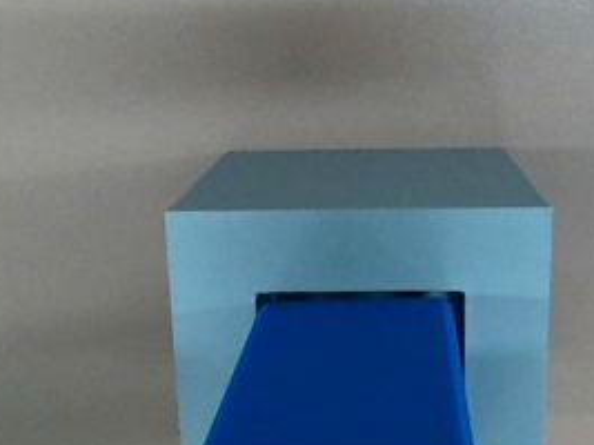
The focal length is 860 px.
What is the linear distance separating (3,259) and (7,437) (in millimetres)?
64

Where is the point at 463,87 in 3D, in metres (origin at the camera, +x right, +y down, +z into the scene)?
(0.053, -0.042, 0.264)

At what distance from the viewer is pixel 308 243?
0.199 m

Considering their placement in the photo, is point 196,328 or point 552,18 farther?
point 552,18

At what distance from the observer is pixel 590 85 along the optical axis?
10.22 inches

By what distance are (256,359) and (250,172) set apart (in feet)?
0.262

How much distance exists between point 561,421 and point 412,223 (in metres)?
0.133

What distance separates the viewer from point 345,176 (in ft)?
0.765

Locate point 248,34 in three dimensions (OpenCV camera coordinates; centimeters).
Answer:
(-1.5, -5.8, 26.7)

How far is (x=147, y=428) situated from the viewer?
0.999 ft

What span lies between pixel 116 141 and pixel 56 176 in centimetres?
2.3

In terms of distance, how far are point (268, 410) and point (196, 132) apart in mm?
141

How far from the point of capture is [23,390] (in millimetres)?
306

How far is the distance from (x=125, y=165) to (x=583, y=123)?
14.7 centimetres

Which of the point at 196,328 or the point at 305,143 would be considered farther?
the point at 305,143

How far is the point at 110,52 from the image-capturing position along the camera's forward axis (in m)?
0.273

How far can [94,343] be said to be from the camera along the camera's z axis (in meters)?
0.299

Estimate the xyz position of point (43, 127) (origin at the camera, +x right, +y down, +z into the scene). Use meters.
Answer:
(-0.079, -0.030, 0.281)

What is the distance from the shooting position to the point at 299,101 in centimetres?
27.1

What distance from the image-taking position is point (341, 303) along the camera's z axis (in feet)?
0.658
